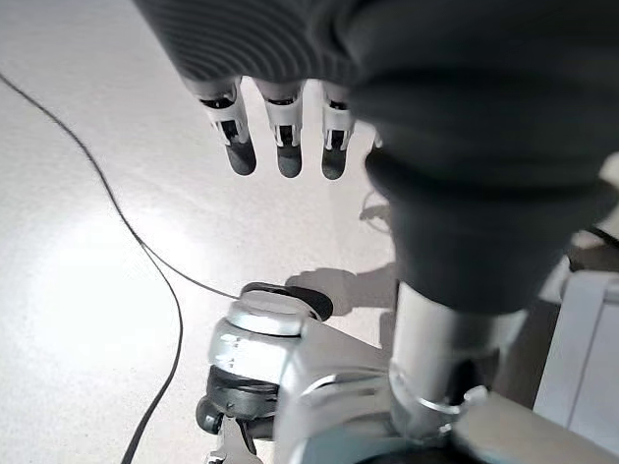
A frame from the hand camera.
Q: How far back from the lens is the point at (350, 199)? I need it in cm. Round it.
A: 70
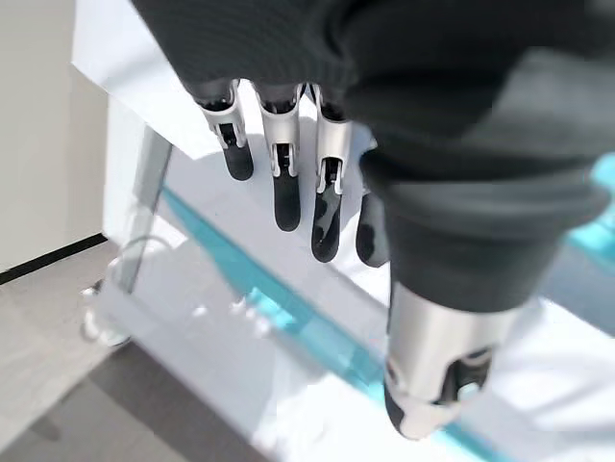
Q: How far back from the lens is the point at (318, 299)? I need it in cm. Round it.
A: 26
